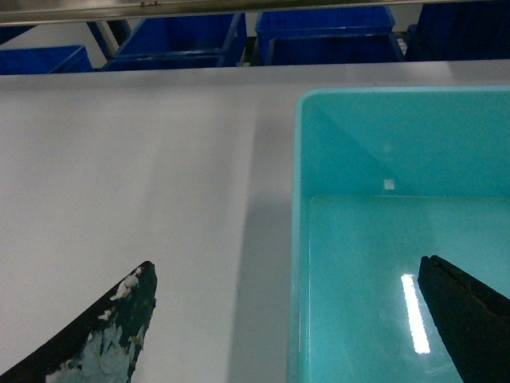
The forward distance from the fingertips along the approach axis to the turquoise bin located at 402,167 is 5.0 in.
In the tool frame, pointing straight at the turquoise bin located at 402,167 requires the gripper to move down.
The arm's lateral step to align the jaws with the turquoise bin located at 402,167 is 3.6 in right.
